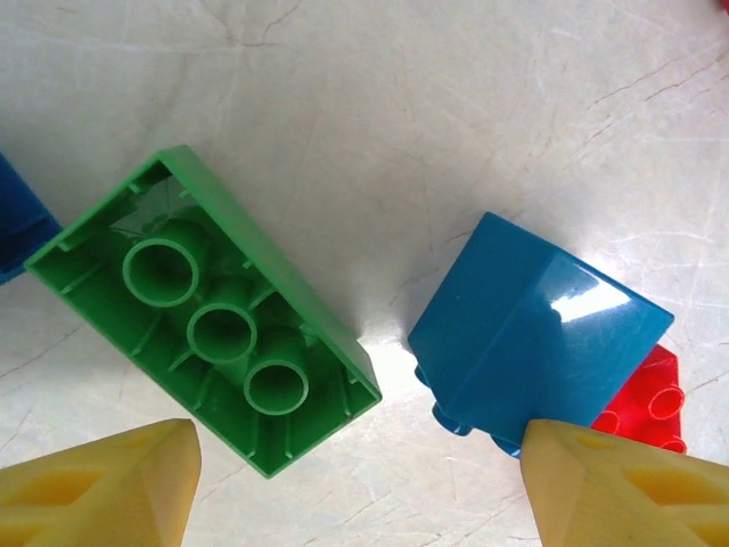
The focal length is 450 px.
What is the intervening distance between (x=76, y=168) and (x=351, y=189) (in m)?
0.058

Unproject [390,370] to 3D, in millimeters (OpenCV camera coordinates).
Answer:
(8, 25, 118)

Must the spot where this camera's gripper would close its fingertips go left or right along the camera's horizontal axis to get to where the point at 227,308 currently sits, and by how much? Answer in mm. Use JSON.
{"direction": "left", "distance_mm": 25}

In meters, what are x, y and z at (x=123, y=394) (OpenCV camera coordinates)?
(-0.058, 0.030, 0.110)

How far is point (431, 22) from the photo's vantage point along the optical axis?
92mm

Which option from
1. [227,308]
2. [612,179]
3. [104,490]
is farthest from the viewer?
[612,179]

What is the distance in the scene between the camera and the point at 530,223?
11.0 cm

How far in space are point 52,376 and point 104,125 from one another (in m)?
0.061

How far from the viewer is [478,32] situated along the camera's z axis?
94 millimetres

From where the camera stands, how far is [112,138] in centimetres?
9.1

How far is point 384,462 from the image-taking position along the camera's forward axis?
0.128 metres

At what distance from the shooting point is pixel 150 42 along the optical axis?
0.086m

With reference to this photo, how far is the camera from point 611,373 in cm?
8.8

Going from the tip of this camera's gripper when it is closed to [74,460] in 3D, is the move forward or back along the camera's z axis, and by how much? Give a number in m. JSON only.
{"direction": "back", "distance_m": 0.022}

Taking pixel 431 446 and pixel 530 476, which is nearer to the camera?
pixel 530 476

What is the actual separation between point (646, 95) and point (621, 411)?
0.075m

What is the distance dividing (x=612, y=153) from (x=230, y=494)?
0.439 ft

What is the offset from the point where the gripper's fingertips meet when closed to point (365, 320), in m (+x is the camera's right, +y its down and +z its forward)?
(0.001, -0.024, 0.020)

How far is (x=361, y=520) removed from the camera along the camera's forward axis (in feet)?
0.441

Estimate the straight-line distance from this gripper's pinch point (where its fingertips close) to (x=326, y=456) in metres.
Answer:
0.037

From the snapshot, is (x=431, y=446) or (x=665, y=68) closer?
(x=665, y=68)

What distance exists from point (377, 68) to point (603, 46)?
0.051 m

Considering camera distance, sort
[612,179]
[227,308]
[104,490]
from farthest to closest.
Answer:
[612,179]
[227,308]
[104,490]

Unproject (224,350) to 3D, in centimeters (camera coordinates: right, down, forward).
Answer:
(-2.7, 1.5, 8.9)

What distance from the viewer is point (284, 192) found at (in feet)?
0.326

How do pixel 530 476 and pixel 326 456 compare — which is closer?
pixel 530 476

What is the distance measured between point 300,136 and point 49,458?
74 mm
